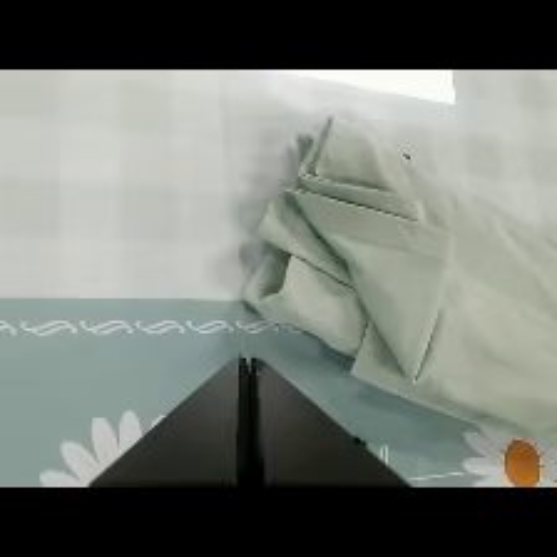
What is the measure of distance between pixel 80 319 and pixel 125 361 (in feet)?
0.125

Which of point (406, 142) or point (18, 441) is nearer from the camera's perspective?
point (18, 441)

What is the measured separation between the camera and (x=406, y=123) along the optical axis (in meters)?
0.521

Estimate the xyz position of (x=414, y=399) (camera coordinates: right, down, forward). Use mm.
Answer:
(114, 82, 439)

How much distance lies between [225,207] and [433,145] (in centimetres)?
21.5

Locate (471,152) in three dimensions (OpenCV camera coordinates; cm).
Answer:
(19.3, -12.4, 54.4)

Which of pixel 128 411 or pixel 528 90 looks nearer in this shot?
pixel 128 411

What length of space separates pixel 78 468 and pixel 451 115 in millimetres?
432

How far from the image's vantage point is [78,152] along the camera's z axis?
1.297 feet

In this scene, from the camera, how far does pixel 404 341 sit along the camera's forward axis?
1.375 feet

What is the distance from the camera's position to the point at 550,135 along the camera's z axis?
0.594 meters

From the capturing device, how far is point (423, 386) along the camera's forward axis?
429 mm

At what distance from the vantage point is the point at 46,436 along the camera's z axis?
1.139 ft

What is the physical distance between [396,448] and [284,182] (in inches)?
8.46

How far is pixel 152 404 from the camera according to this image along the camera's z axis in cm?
37.6

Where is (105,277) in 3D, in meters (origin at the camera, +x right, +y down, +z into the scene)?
(-0.099, -0.007, 0.383)

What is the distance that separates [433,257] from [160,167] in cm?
20.5

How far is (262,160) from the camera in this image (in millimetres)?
452

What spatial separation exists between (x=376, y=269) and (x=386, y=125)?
156 millimetres

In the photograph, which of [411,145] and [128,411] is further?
[411,145]

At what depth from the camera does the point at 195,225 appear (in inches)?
16.41
